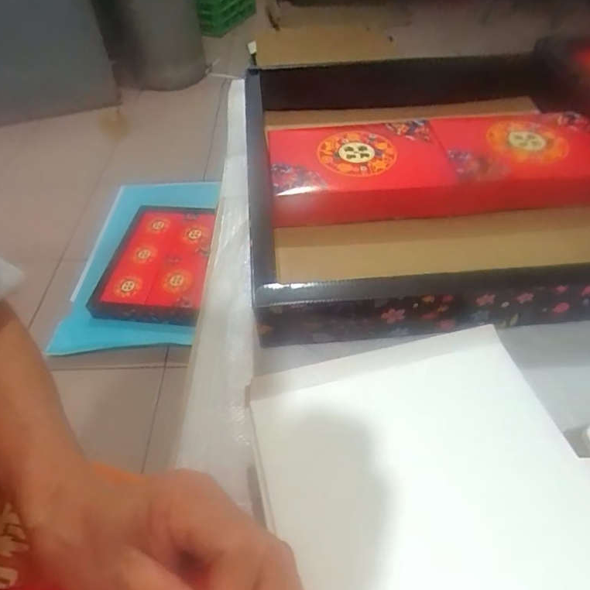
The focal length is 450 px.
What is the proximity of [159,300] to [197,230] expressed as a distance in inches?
11.35

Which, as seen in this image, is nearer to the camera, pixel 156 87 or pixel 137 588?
pixel 137 588

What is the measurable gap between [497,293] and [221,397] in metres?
0.23

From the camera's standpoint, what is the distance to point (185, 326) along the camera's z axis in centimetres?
120.5

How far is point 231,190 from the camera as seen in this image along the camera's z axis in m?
0.55

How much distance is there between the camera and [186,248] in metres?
1.40

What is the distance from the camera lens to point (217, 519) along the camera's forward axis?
171 mm

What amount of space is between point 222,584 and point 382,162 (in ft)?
1.40

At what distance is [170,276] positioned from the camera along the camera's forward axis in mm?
1313

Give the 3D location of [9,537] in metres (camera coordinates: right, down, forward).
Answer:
(-0.185, 0.157, 0.288)

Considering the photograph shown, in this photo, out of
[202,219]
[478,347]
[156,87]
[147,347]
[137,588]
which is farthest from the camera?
[156,87]

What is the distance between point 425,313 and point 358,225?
0.512 feet

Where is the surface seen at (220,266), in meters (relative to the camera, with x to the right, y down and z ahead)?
(-0.078, -0.030, 0.467)

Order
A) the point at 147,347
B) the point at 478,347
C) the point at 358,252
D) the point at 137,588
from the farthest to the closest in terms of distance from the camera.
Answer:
the point at 147,347 → the point at 358,252 → the point at 478,347 → the point at 137,588

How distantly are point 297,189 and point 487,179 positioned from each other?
196mm

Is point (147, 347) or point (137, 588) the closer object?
point (137, 588)

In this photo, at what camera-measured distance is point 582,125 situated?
1.710ft

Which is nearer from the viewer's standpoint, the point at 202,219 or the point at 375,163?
the point at 375,163

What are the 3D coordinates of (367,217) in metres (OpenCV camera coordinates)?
(0.079, -0.084, 0.486)

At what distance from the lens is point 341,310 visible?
35.1 centimetres

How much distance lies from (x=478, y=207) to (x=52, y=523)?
0.47 m

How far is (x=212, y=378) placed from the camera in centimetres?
37.6

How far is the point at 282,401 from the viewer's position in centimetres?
30.4
